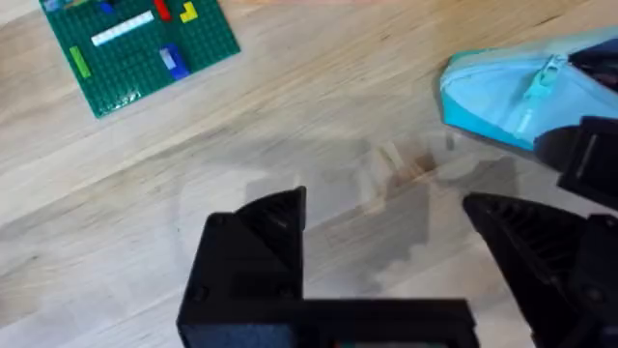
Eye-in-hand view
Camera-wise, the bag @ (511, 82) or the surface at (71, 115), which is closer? I'd say the bag @ (511, 82).
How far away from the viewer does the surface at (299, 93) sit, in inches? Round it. Close to 14 inches.
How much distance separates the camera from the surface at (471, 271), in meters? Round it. Depth: 0.37 meters.
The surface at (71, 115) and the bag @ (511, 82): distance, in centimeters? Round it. Roughly 42 centimeters in a straight line.
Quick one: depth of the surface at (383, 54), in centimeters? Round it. Close to 37 centimeters.
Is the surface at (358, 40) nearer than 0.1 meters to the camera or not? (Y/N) N.
